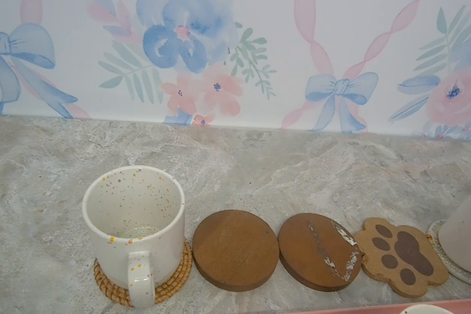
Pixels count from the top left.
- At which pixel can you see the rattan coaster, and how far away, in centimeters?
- 171,290, 32 cm
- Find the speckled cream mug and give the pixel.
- 133,223
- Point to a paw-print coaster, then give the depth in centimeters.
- 402,257, 40 cm
